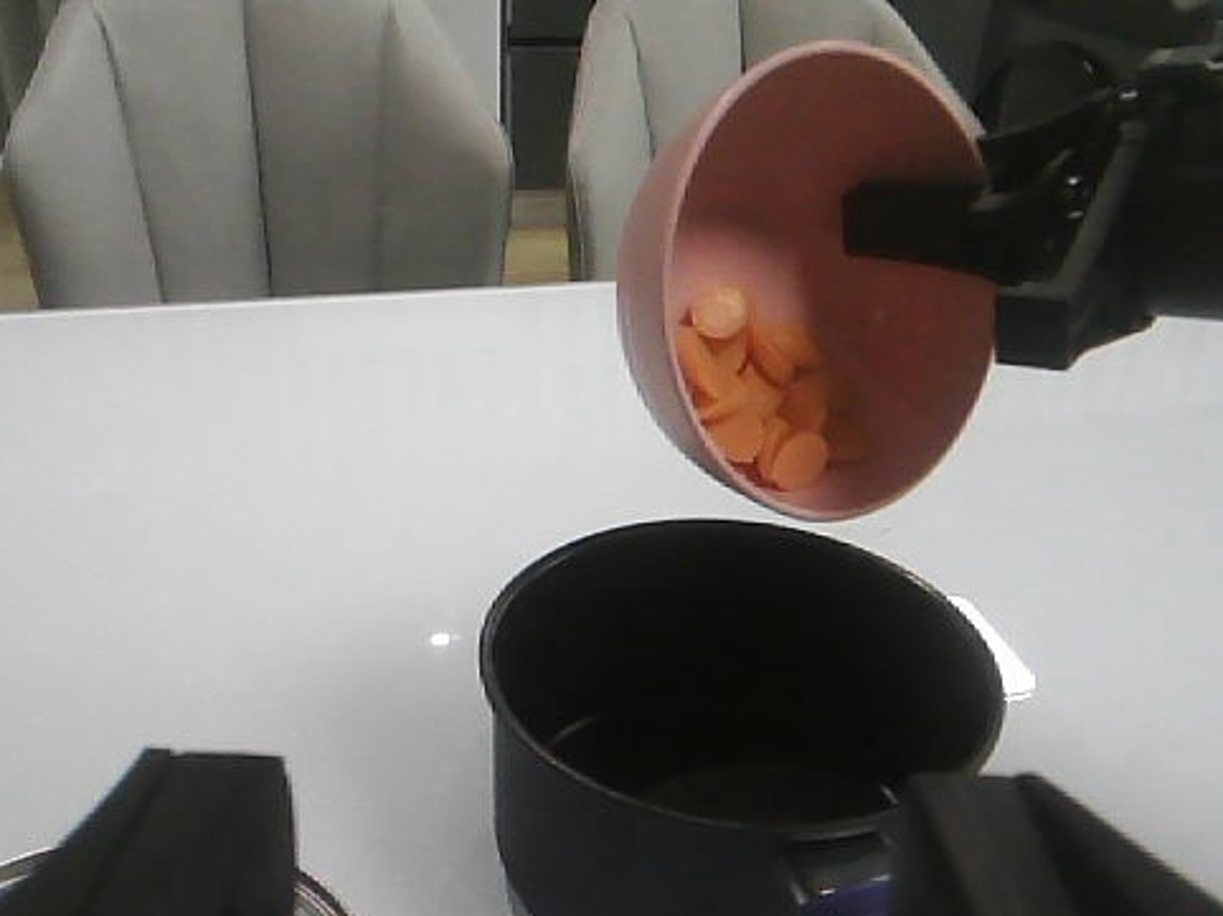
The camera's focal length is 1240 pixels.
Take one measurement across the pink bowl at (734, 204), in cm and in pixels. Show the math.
True size ≈ 12.4 cm
Edge pixels: (784, 53), (825, 518)
Apparent size = sqrt((825 - 784)^2 + (518 - 53)^2) = 467 px
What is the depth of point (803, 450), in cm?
36.7
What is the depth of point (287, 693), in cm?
51.7
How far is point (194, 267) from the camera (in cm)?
128.3
